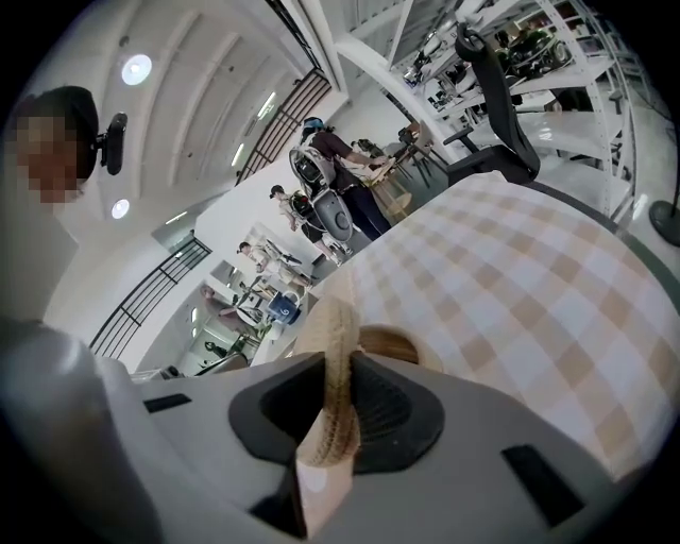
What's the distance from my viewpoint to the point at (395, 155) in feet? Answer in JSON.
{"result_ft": 8.8}
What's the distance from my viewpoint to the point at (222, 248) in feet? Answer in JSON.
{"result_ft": 13.6}
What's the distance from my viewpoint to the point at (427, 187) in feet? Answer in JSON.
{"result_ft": 6.5}
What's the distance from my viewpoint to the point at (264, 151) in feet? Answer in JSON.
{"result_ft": 12.6}
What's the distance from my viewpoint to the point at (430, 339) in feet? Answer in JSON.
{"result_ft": 0.6}
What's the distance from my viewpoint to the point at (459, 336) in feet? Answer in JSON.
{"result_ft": 0.5}
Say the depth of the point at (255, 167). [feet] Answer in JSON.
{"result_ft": 13.5}
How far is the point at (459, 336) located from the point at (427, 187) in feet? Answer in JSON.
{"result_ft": 8.3}
